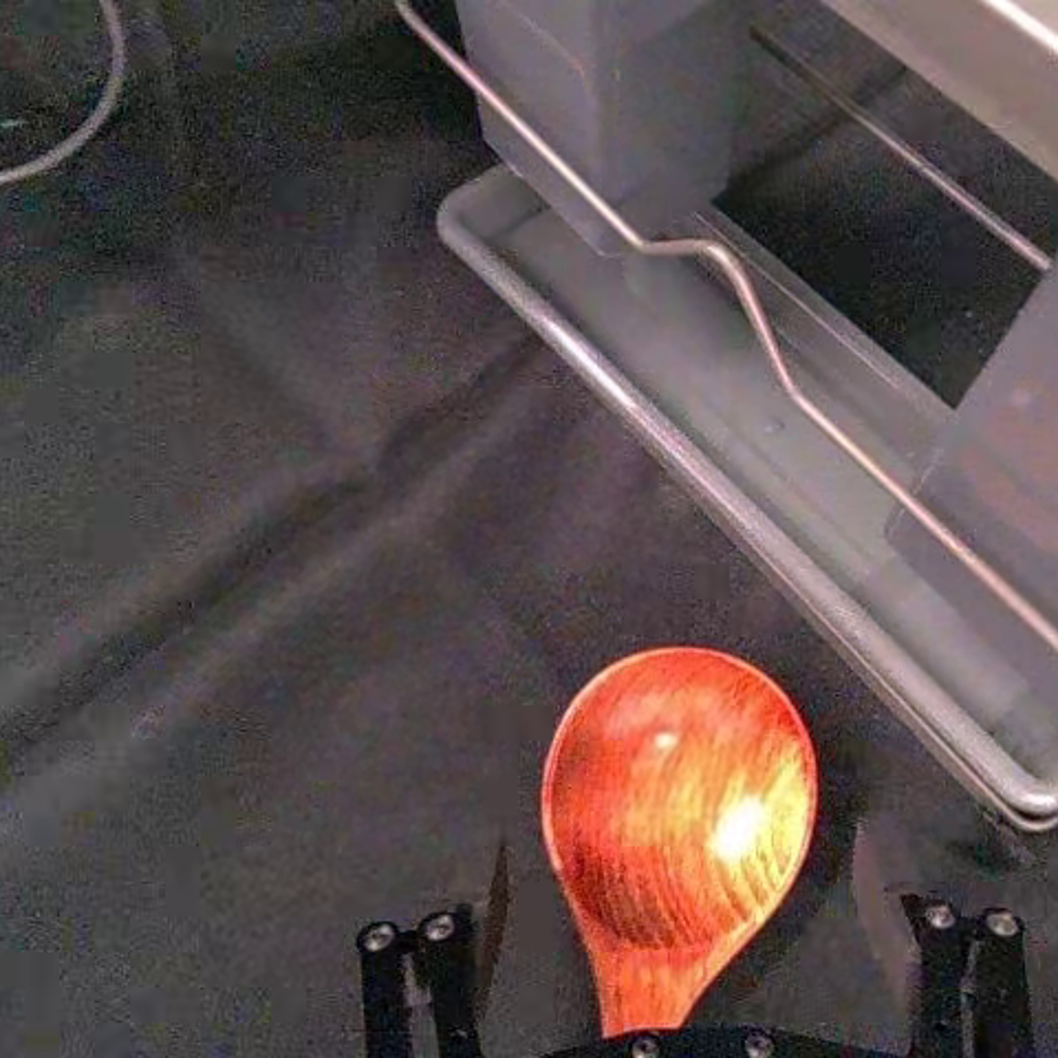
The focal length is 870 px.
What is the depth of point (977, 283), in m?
0.273
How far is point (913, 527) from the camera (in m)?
0.181
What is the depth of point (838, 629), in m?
0.217
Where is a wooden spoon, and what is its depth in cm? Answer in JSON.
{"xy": [679, 794], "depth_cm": 20.5}
